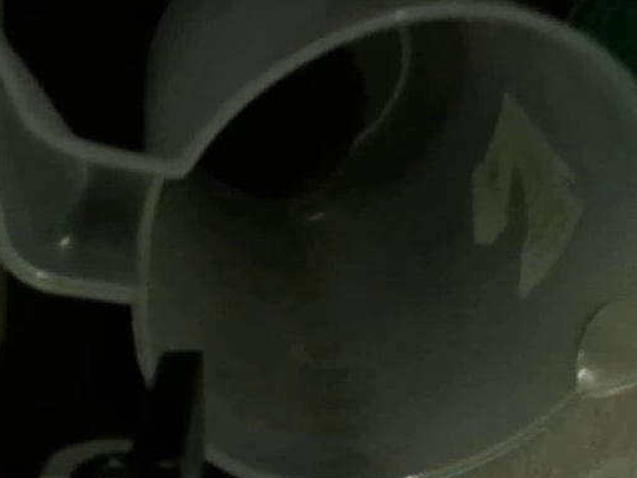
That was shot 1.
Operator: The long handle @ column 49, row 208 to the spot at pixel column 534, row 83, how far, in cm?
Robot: 13.6
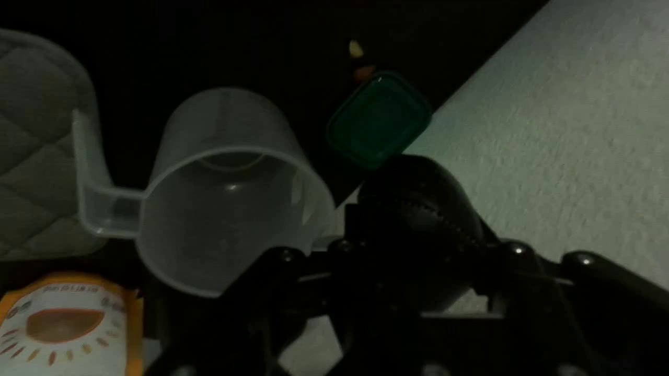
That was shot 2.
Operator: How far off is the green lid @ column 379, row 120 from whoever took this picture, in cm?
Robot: 37.0
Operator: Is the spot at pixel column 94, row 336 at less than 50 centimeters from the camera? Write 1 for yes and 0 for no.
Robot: 1
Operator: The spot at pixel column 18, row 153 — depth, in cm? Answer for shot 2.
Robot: 28.1
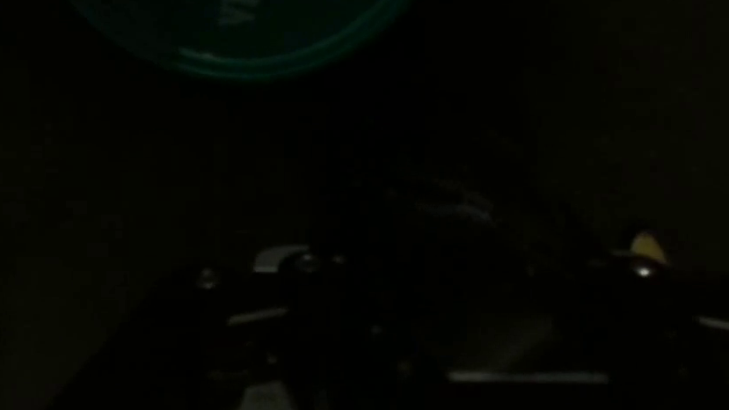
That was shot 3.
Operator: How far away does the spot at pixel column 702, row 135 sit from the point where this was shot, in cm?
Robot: 17.5
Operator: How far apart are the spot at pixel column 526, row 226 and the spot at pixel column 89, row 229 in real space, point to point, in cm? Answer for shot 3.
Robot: 11.3
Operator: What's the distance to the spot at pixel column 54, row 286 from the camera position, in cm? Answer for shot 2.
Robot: 37.5
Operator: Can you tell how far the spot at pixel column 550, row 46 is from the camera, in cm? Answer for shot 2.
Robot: 36.6
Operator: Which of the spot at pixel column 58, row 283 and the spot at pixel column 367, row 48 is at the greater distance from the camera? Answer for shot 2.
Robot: spot at pixel column 58, row 283
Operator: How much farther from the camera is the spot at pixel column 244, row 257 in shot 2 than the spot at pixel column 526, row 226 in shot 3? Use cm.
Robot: 17.6
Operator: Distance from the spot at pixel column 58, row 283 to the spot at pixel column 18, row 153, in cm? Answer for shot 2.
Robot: 15.9
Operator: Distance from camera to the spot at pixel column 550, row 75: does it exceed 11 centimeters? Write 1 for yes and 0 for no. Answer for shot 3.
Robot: 1
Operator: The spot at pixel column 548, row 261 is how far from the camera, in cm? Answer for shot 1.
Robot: 27.5
